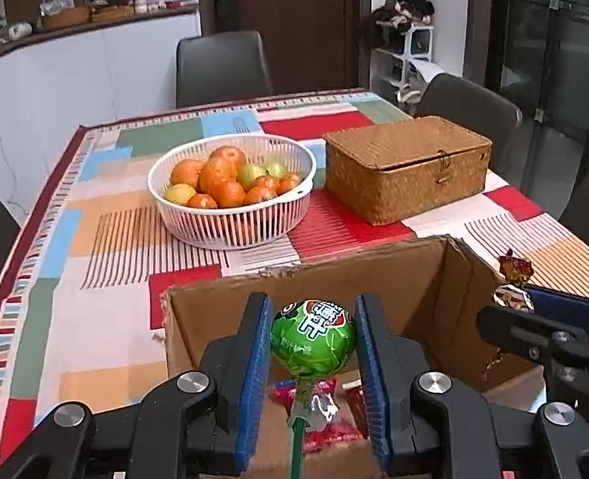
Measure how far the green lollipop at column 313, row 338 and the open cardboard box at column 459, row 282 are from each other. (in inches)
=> 9.8
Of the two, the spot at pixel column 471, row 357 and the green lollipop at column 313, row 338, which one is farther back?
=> spot at pixel column 471, row 357
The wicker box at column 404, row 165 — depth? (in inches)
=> 22.3
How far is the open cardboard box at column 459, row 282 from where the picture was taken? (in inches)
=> 12.8
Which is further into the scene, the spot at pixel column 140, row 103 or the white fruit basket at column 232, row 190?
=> spot at pixel column 140, row 103
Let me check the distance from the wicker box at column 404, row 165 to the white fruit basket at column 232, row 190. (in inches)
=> 9.6
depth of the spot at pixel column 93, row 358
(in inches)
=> 16.2
